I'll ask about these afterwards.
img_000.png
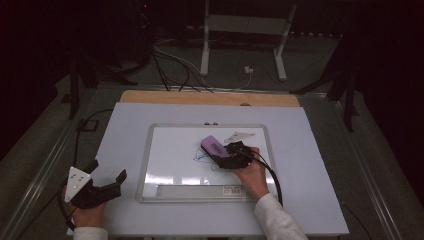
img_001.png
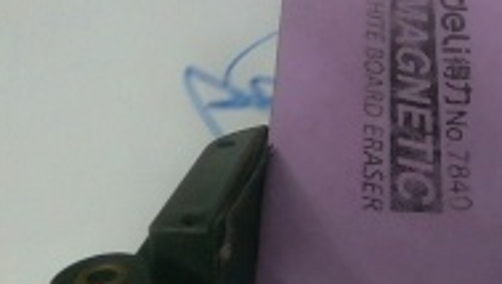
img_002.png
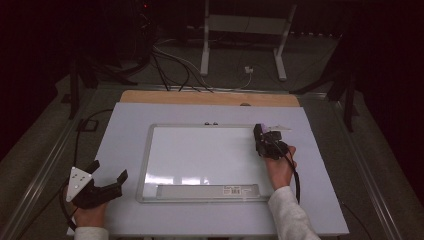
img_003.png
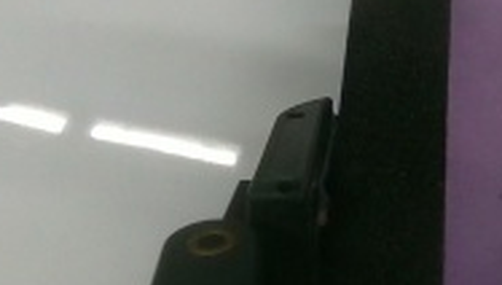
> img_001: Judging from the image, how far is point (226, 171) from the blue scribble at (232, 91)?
About 9.4 centimetres.
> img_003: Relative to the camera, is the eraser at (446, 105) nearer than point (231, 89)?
yep
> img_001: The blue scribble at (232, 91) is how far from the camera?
Approximately 17.2 centimetres.
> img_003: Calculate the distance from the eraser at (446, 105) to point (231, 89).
approx 9.0 centimetres
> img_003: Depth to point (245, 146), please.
Looks like 15.4 centimetres.
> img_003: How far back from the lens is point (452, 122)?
Depth: 7.6 centimetres.
